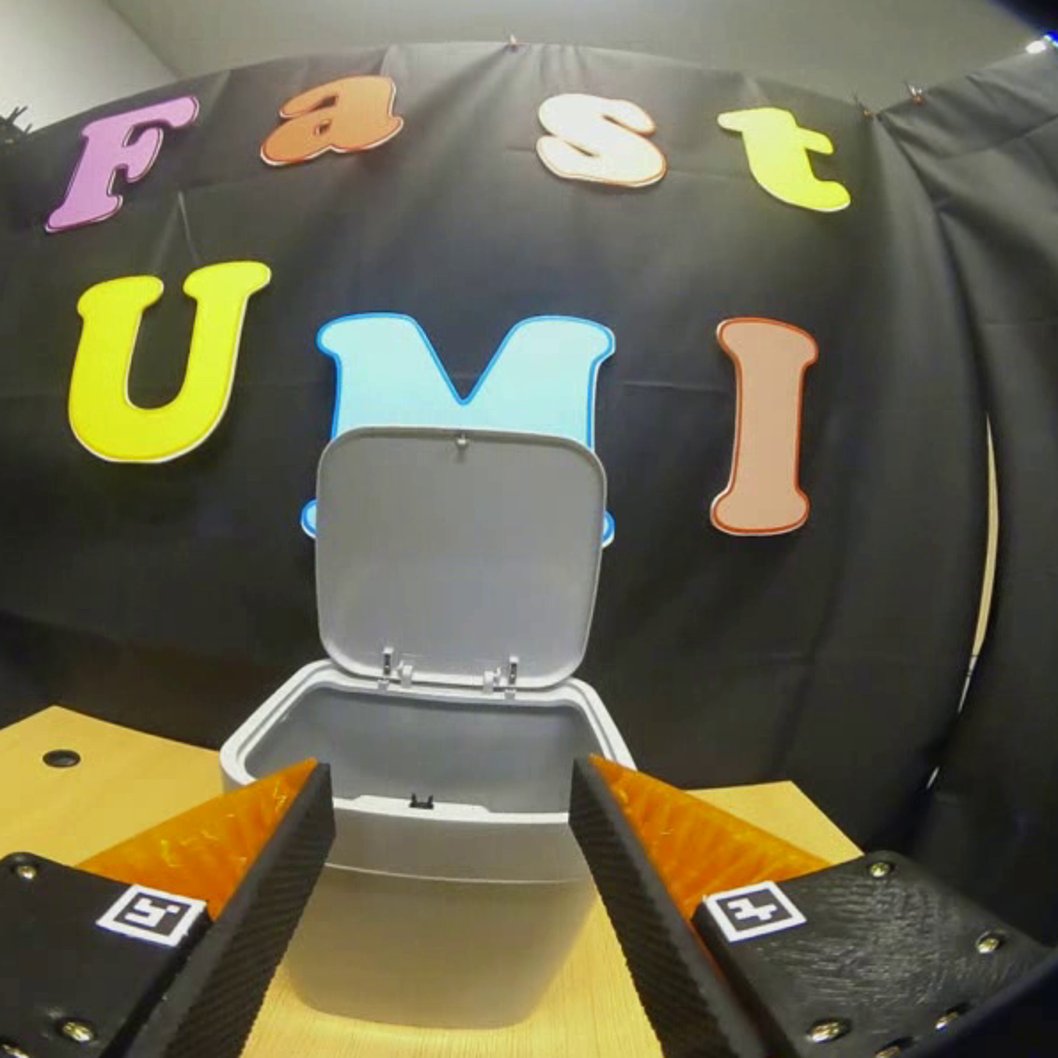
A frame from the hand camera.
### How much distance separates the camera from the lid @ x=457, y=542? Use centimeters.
Maybe 37.4 cm.

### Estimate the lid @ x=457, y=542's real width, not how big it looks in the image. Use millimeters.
Around 193 mm, I'd say.

